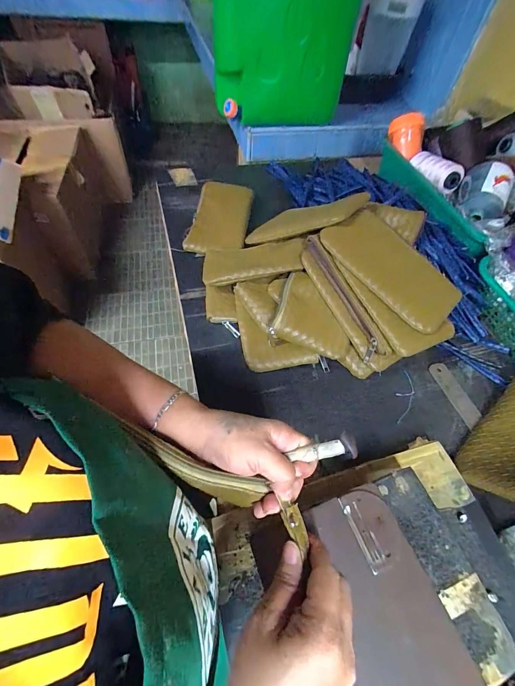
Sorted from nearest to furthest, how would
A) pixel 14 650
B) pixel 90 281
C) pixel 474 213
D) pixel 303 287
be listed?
pixel 14 650
pixel 303 287
pixel 474 213
pixel 90 281

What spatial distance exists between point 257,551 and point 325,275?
1.164 ft

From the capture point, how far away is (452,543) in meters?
0.30

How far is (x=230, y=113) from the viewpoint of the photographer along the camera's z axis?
0.79 m

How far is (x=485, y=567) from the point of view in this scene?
0.32m

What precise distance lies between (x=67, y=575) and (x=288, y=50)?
38.61 inches

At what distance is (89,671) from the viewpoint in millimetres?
135

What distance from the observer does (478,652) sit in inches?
10.10

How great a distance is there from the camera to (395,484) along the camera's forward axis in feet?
1.06

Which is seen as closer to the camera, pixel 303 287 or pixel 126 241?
pixel 303 287

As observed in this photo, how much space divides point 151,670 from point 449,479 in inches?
14.68

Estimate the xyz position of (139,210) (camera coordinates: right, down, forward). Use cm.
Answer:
(-72.3, -81.5, 187.6)

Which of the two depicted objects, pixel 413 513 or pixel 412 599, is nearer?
pixel 412 599

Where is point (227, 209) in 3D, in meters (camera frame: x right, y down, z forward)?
(-0.061, -0.272, 0.624)

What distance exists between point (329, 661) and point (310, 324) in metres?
0.34

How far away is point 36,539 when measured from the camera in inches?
4.98

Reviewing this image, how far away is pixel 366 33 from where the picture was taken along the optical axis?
84.1 centimetres

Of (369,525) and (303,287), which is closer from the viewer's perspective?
(369,525)

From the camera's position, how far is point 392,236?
0.47 m

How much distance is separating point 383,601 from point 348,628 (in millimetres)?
93

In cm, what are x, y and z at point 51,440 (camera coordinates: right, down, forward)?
(-9.3, 4.4, 13.7)

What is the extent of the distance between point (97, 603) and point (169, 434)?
11.1 cm

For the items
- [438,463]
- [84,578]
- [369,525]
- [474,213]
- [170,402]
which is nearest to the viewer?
[84,578]
